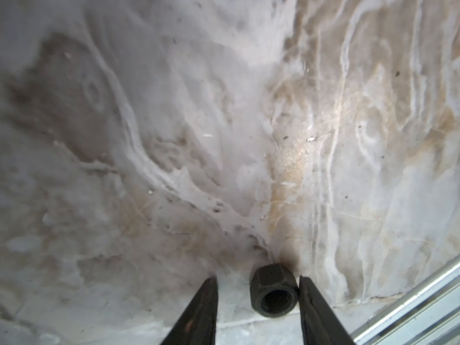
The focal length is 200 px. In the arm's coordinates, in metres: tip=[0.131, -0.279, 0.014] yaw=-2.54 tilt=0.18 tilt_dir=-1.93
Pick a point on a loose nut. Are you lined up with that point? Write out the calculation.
Loose nut: at (273, 293)
Spot straight below the gripper: (257, 293)
Error right in the image ≈ 0.008 m
Error up in the image ≈ -0.001 m
Image right, in the arm's axes = (cos(yaw), sin(yaw)) = (cos(-2.54), sin(-2.54)) = (-0.824, -0.566)
Image up, in the arm's axes = (-sin(yaw), cos(yaw)) = (0.566, -0.824)
Move = error right * image right + error up * image up = 0.008 * (-0.824, -0.566) + (-0.001) * (0.566, -0.824) = (-0.007, -0.004) m
New position = tip + move = (0.131, -0.279) + (-0.007, -0.004) = (0.124, -0.283) m
Distance to move = sqrt((-0.007)^2 + (-0.004)^2) = 0.008 m
Lined up (within 0.02 m)? 0.008 < 0.02, so yes
